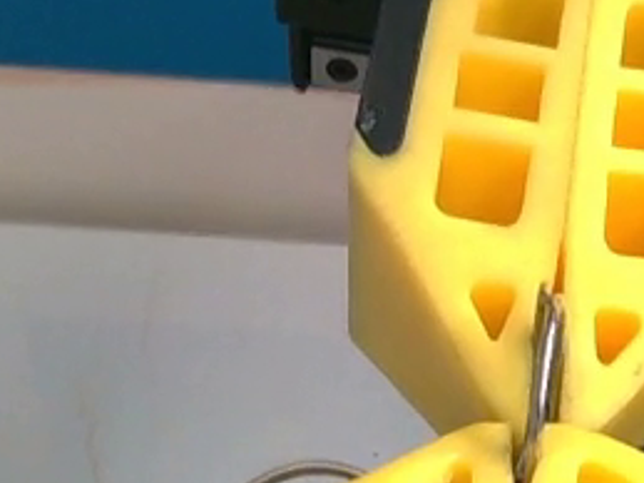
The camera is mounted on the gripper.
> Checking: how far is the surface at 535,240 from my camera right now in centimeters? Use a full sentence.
The z-distance from the camera to the surface at 535,240 is 10.6 centimetres.
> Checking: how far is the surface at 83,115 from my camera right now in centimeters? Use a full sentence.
The z-distance from the camera to the surface at 83,115 is 83.4 centimetres.
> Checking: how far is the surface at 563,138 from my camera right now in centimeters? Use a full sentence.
The z-distance from the camera to the surface at 563,138 is 11.1 centimetres.
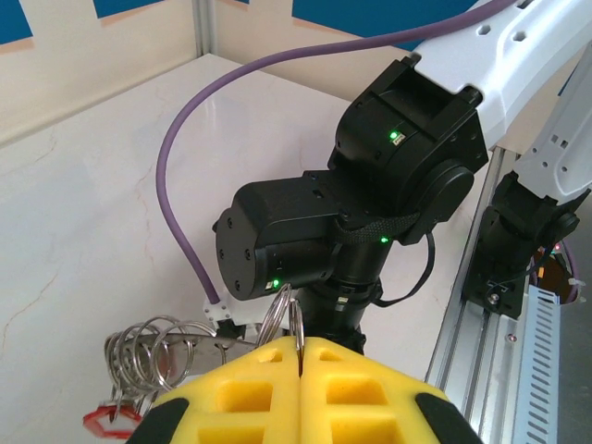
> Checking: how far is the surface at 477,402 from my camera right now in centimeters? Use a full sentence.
The z-distance from the camera to the surface at 477,402 is 37.2 centimetres.
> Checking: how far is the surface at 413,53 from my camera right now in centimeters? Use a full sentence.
The z-distance from the camera to the surface at 413,53 is 22.1 centimetres.
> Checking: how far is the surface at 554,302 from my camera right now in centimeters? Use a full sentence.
The z-distance from the camera to the surface at 554,302 is 47.0 centimetres.
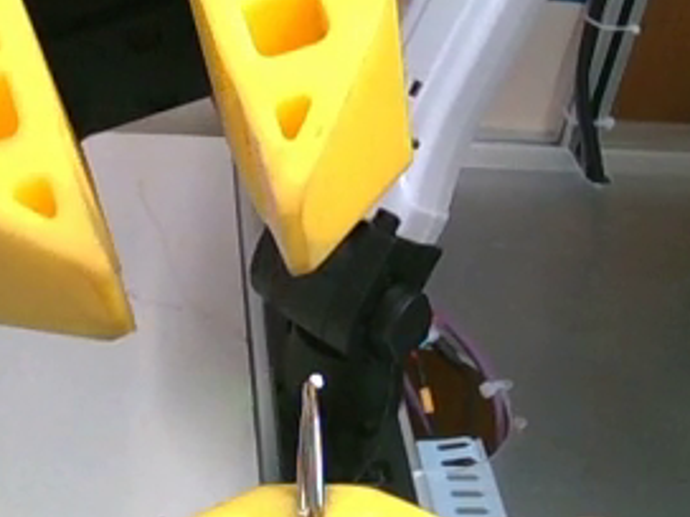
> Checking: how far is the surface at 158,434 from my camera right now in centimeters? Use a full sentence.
The z-distance from the camera to the surface at 158,434 is 55.8 centimetres.
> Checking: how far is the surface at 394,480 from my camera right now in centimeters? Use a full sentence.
The z-distance from the camera to the surface at 394,480 is 54.8 centimetres.
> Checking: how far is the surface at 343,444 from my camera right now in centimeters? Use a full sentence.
The z-distance from the camera to the surface at 343,444 is 55.4 centimetres.
